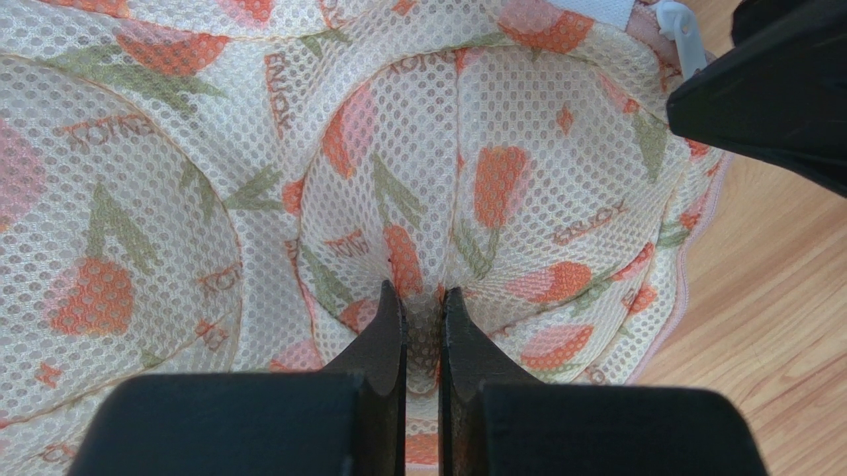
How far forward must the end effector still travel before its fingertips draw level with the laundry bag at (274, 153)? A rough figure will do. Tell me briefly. 25 millimetres along the approach axis.
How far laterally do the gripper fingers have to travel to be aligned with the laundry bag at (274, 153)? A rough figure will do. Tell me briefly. 48 millimetres left, approximately.
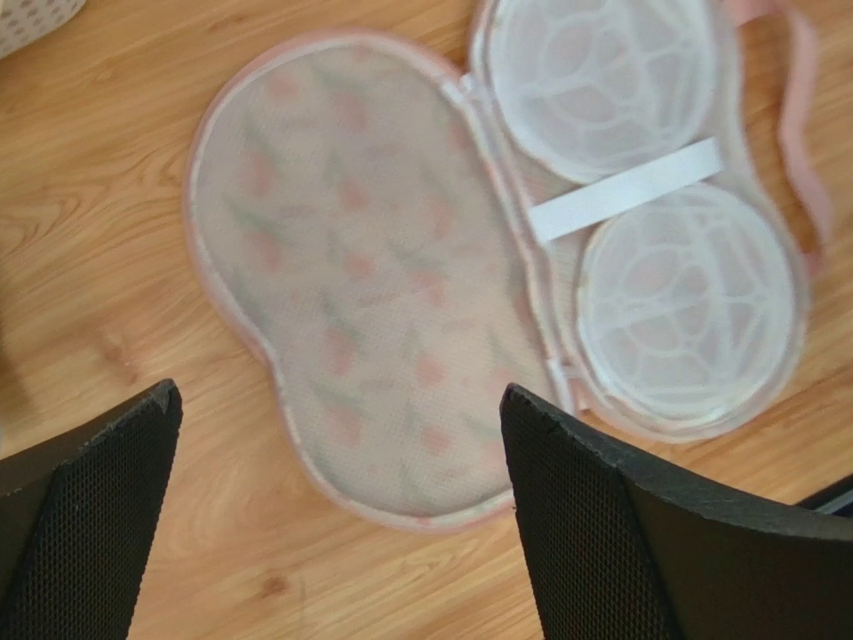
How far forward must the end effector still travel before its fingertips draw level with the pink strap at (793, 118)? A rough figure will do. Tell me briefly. 275 millimetres along the approach axis.
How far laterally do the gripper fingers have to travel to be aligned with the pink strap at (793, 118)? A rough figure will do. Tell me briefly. 303 millimetres right, approximately.
